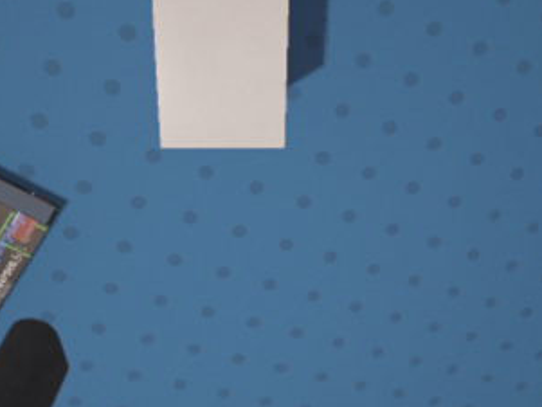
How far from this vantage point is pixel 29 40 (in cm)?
32.5

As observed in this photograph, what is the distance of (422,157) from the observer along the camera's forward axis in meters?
0.366

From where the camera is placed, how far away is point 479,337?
1.404ft

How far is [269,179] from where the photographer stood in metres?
0.365

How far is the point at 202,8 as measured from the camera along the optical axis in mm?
243

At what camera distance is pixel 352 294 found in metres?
0.404

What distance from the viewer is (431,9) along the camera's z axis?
12.94 inches

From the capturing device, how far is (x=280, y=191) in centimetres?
36.9

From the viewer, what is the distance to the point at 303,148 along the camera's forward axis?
1.176 ft
